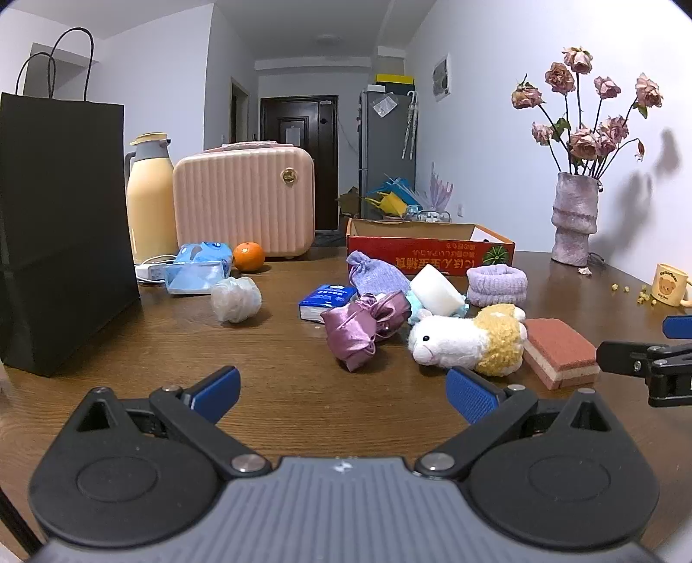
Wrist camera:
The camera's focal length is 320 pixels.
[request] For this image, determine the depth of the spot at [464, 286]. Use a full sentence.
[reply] In camera coordinates, the spot at [464, 286] has a depth of 54.0 cm.
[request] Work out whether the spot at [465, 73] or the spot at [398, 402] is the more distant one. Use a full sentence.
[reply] Looking at the spot at [465, 73] and the spot at [398, 402], the one further back is the spot at [465, 73].
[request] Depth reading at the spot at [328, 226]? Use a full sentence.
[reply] From where the picture was taken, the spot at [328, 226] is about 507.0 cm away.
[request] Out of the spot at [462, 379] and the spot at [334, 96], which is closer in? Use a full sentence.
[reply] In this photo, of the spot at [462, 379] and the spot at [334, 96], the one closer to the camera is the spot at [462, 379].
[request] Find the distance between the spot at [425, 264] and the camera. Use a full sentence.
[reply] In this image, the depth of the spot at [425, 264] is roughly 58.9 cm.
